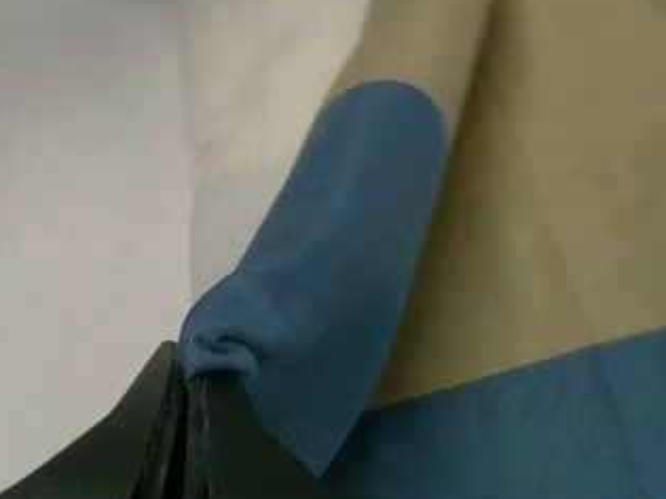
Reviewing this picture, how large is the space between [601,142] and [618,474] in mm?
99

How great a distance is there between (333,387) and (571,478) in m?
0.094

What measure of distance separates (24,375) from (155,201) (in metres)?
0.086

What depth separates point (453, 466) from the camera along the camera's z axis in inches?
9.54

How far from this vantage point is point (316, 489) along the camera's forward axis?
8.2 centimetres

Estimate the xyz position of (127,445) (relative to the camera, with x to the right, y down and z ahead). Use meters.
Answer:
(-0.023, 0.022, 0.092)

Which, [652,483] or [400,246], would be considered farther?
[652,483]

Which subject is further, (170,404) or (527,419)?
(527,419)

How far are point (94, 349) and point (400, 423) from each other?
0.124 m

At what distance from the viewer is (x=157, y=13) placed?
0.363 m

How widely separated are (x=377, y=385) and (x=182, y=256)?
93 millimetres

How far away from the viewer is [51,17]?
38.9 centimetres

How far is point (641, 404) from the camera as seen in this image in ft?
0.759

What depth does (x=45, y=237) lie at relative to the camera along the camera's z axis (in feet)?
1.103

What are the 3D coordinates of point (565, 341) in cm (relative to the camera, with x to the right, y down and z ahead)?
(6.5, 2.6, 24.5)

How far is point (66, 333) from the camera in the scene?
31.4 centimetres

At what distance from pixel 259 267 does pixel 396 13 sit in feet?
0.529

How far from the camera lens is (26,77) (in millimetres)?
380

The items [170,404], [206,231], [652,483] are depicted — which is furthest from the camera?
[206,231]

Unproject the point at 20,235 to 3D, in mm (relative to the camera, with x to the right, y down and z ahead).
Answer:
(-134, -6, 343)

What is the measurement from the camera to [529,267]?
0.256 metres

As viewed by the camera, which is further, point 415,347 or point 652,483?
point 415,347

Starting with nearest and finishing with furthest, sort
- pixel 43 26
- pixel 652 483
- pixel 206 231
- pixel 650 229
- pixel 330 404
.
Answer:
pixel 330 404, pixel 652 483, pixel 650 229, pixel 206 231, pixel 43 26
